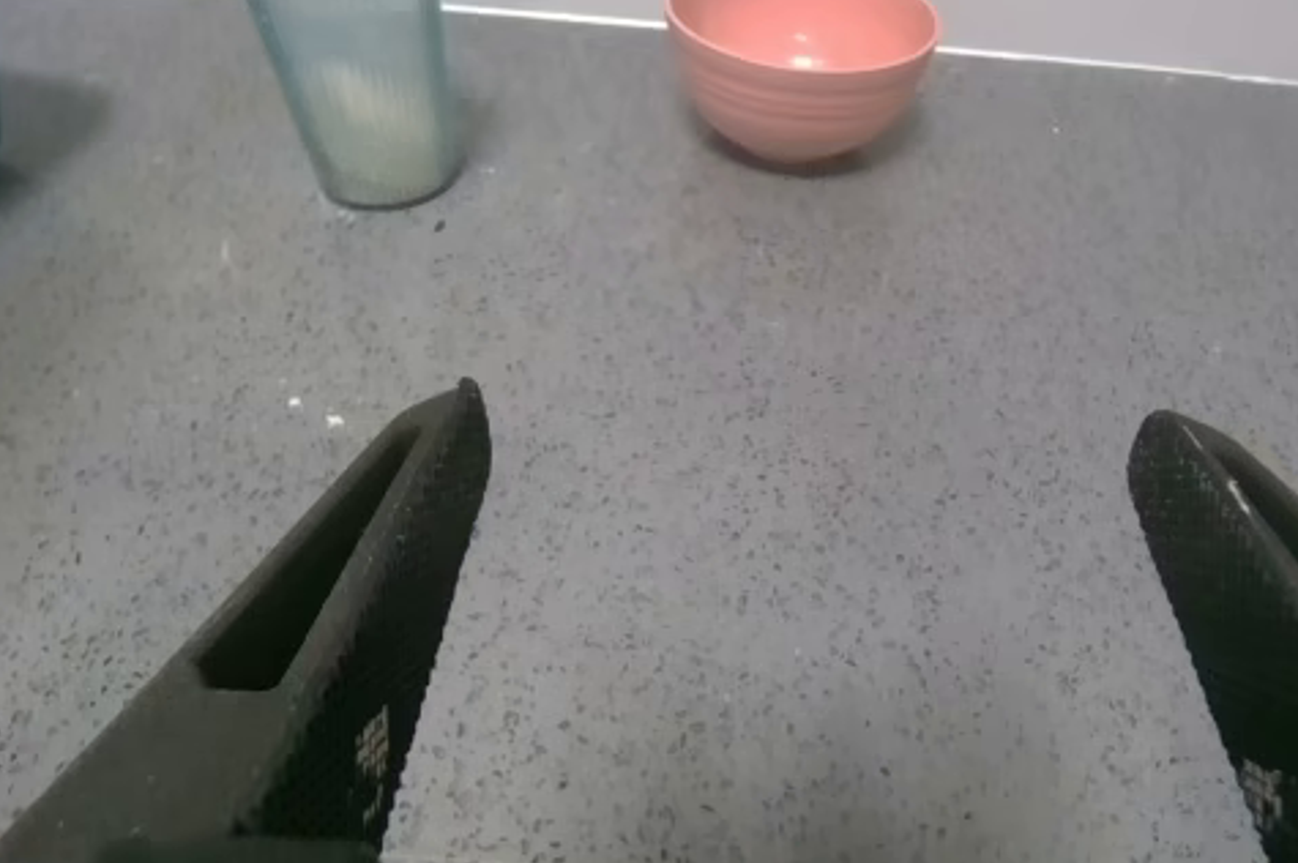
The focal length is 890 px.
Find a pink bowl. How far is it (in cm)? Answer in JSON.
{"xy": [804, 39], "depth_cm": 52.6}
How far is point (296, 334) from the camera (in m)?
0.381
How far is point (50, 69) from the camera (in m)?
0.521
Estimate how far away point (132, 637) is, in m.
0.282
